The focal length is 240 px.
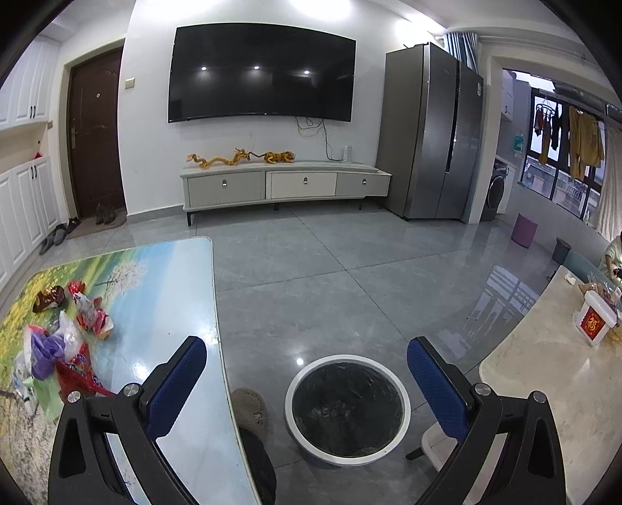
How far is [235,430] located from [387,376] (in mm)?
378

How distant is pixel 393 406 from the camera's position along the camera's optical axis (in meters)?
0.435

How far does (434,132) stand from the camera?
5.321 feet

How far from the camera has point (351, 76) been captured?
5.261 feet

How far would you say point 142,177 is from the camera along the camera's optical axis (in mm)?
1572

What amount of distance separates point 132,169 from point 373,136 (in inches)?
90.24

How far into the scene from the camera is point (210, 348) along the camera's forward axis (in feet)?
0.904

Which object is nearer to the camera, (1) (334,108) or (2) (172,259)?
(2) (172,259)

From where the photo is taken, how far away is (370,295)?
3.770 ft

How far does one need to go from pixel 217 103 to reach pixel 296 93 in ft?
2.124

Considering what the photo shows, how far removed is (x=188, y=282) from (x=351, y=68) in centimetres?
226.4

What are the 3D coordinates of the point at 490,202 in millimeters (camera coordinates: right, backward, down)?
(2519, -2474, -935)

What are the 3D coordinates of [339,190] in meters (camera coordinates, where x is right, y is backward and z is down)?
(0.281, -2.018, -0.702)

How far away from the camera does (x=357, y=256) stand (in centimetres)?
146.1

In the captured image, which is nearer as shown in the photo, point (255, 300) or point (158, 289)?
point (158, 289)

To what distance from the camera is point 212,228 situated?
65.51 inches

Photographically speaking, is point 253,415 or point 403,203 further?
point 403,203

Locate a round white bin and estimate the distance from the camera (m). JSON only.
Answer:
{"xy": [347, 404], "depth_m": 0.551}
